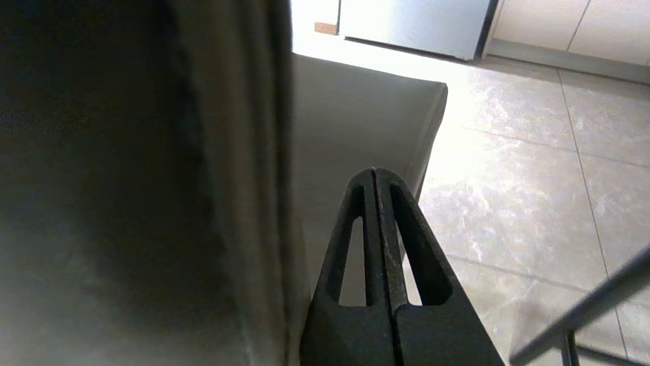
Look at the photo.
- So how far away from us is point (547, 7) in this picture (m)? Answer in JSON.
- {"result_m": 1.71}
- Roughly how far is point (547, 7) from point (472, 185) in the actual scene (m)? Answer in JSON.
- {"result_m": 1.02}
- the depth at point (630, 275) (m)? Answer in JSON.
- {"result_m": 0.53}
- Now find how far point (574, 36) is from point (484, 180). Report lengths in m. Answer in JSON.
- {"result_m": 0.99}
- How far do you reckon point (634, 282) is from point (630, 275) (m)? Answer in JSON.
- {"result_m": 0.01}
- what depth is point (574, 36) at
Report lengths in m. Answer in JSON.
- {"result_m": 1.74}
